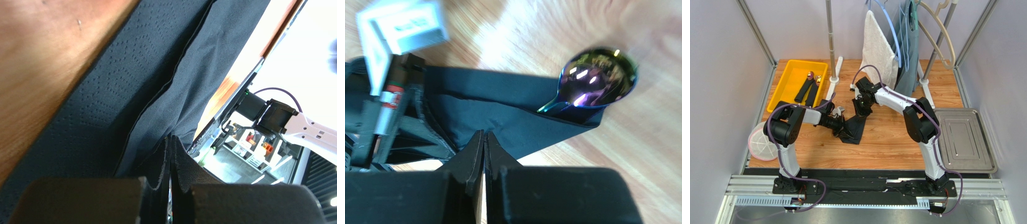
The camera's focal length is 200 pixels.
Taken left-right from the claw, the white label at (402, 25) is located 4.9 centimetres to the left.
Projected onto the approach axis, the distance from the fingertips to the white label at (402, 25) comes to 3.5 centimetres.
